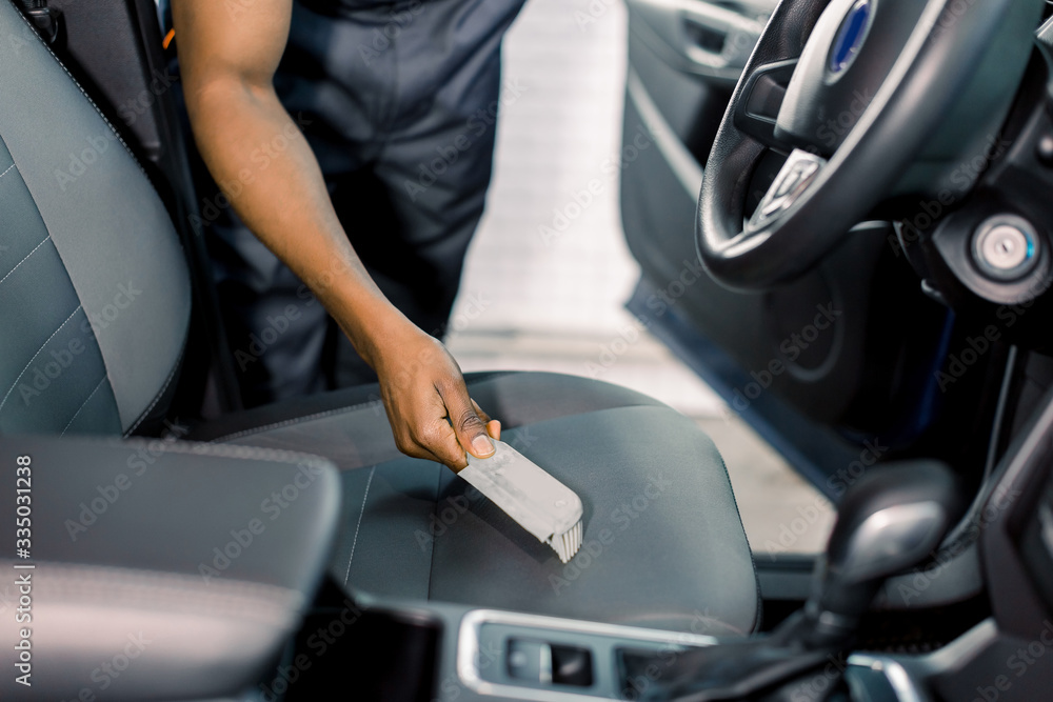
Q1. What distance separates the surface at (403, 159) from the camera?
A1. 1.71 metres.

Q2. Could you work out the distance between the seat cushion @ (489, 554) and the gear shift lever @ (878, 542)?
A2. 0.38 metres.

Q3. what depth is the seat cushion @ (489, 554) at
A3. 1.17 metres.

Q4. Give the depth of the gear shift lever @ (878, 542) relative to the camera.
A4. 0.89 metres.

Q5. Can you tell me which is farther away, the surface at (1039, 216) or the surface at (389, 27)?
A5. The surface at (389, 27).

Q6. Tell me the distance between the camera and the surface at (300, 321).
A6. 1.74 metres.

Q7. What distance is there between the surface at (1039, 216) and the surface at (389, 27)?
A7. 0.80 metres.

